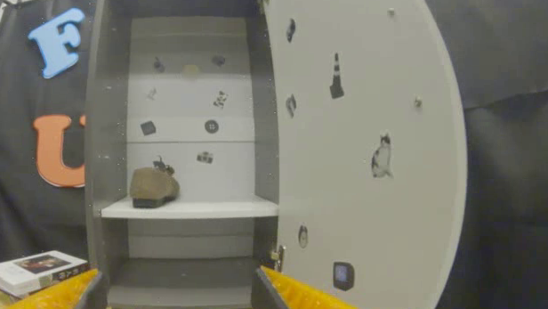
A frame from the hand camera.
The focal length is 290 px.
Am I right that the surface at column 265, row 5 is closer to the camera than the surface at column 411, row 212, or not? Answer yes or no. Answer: no
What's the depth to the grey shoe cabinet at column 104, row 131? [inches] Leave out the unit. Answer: 19.8
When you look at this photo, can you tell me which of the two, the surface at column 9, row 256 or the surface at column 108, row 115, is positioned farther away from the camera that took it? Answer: surface at column 9, row 256
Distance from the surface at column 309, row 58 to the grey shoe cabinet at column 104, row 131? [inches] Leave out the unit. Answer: 16.6
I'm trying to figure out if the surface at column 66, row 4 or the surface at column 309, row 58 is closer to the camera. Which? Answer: surface at column 309, row 58
